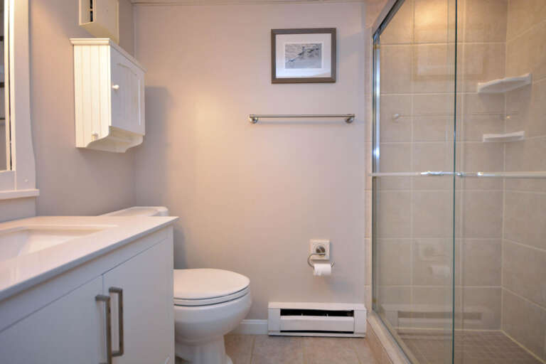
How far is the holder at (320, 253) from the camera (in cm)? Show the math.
Edge pixels: (316, 248), (332, 267)
Physical span ≈ 15.9 cm
Span in the image = sqrt((332 - 316)^2 + (267 - 248)^2) = 25 px
Focal length ≈ 260 px
Depth = focal length * physical span / span in the image = 260 * 15.9 / 25 = 165.4 cm
